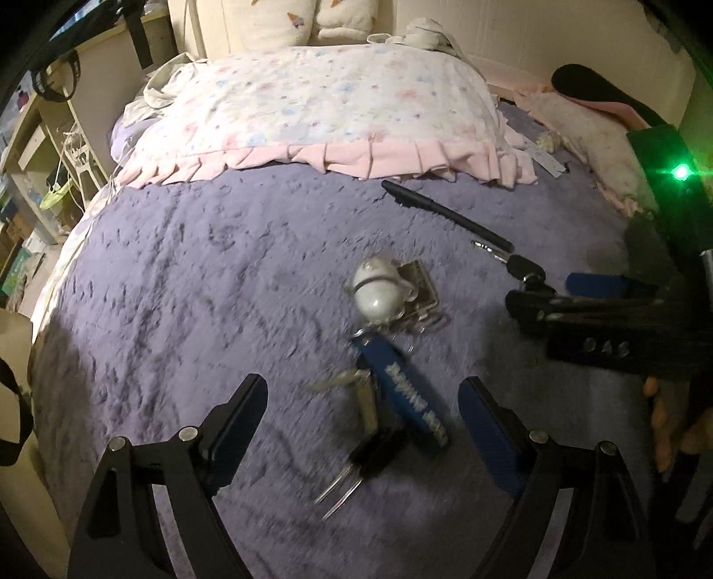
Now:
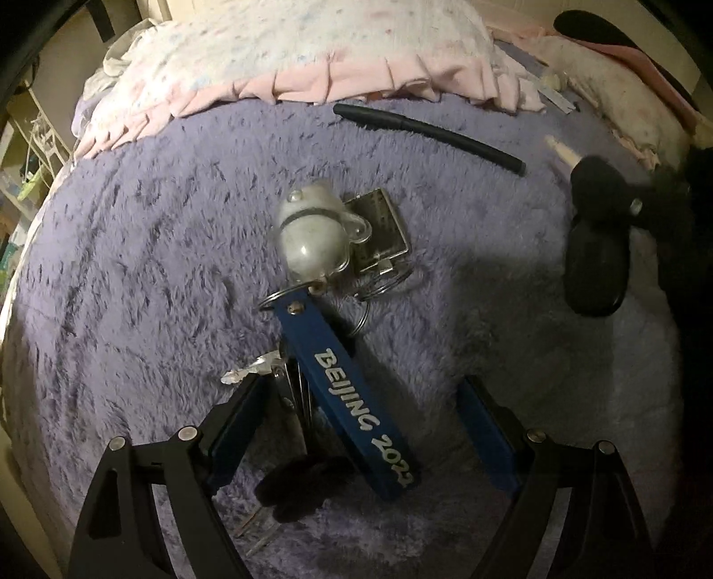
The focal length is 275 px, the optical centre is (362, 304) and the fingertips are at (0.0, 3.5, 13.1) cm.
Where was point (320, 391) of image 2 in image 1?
[389, 390]
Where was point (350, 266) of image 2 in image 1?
[403, 314]
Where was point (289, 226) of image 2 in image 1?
[365, 286]
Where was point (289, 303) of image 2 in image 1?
[364, 336]
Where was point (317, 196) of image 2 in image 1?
[383, 267]
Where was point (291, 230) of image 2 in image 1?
[366, 290]
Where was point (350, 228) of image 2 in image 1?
[405, 290]
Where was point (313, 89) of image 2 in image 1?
[358, 165]
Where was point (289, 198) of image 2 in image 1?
[364, 267]
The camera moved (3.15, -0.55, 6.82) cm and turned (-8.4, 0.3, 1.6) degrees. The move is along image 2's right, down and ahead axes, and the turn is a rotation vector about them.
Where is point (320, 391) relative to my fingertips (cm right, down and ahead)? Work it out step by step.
Match in image 1: (389, 390)
Lens distortion: small
Without the rotation = (389, 390) rotated by (8.4, -0.3, -1.6) degrees = (388, 347)
Parallax in x = 388 - 320 = 68 px
Pixels from centre = 388 - 362 = 26 px
Depth = (focal length · move right - pixels from centre · move ahead) / parallax = (275 · 3.15 - 26 · 6.82) / 68 = (866.25 - 177.32) / 68 = 688.93 / 68 = 10.1 cm
Right of the camera = (x - centre x) · depth / focal length = (320 - 362) · 10.1 / 275 = -1.5 cm
Down from the camera = (y - centre y) · depth / focal length = (391 - 304) · 10.1 / 275 = 3.2 cm
From the fingertips = (right, down, depth) - fingertips = (-1.5, 3.2, 10.1) - (0.0, 3.5, 13.1) = (-1.5, -0.3, -3.0) cm
Would closing now pinch that exact spot? maybe
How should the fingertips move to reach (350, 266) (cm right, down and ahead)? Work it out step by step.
Match in image 1: (403, 314)
Lens distortion: small
Without the rotation = (403, 314) rotated by (8.4, -0.3, -1.6) degrees = (401, 272)
Parallax in x = 401 - 350 = 51 px
Pixels from centre = 401 - 362 = 39 px
Depth = (focal length · move right - pixels from centre · move ahead) / parallax = (275 · 3.15 - 39 · 6.82) / 51 = (866.25 - 265.98) / 51 = 600.27 / 51 = 11.8 cm
Right of the camera = (x - centre x) · depth / focal length = (350 - 362) · 11.8 / 275 = -0.5 cm
Down from the camera = (y - centre y) · depth / focal length = (266 - 304) · 11.8 / 275 = -1.6 cm
From the fingertips = (right, down, depth) - fingertips = (-0.5, -1.6, 11.8) - (0.0, 3.5, 13.1) = (-0.5, -5.1, -1.3) cm
Would closing now pinch that exact spot? no
